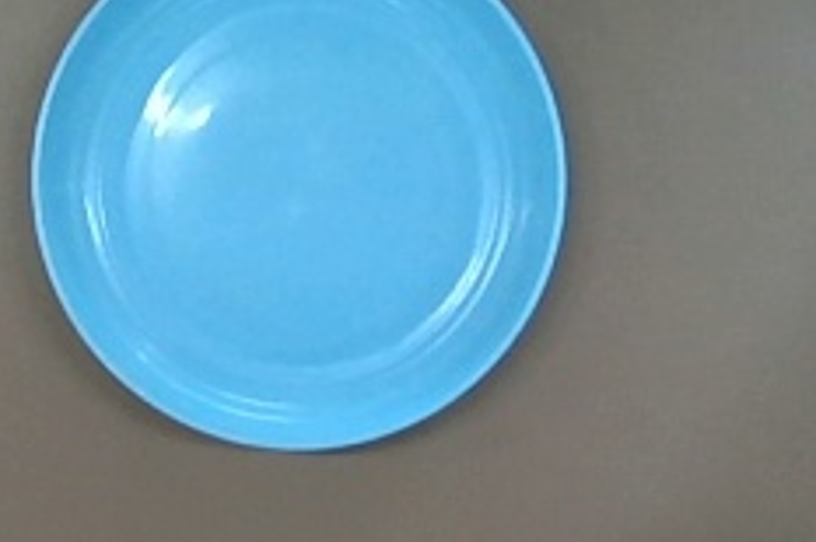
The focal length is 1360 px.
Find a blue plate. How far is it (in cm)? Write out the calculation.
Position in the image: (299, 180)
Edges: (36, 180), (565, 180)
Size in the image = 565 - 36 = 529 px
Real size ≈ 20.1 cm
Distance = focal length * real size / size in the image = 1360 * 20.1 / 529 = 51.7 cm
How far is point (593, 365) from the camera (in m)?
0.538
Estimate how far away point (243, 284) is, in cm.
53.1
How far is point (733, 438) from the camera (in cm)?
54.1
